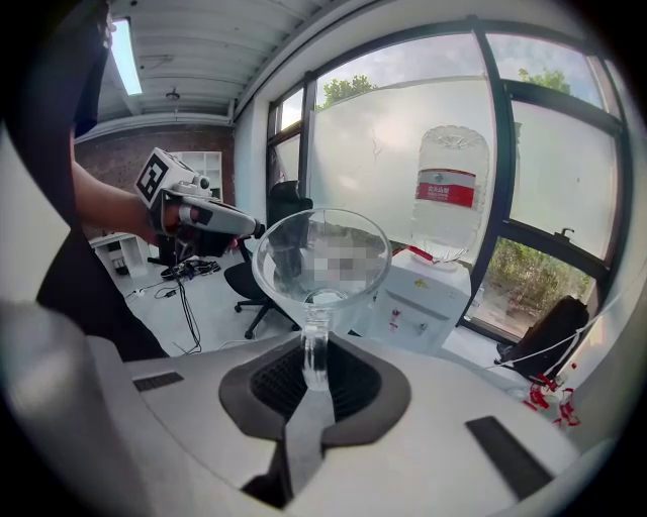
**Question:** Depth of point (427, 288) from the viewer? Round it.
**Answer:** Close to 43 cm.

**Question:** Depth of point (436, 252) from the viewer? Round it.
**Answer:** Close to 45 cm.

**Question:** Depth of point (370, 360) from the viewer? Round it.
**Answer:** Close to 6 cm.

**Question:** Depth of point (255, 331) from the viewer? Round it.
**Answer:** Close to 115 cm.

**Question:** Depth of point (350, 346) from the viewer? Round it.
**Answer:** Close to 8 cm.

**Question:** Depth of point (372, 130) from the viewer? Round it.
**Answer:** Close to 100 cm.

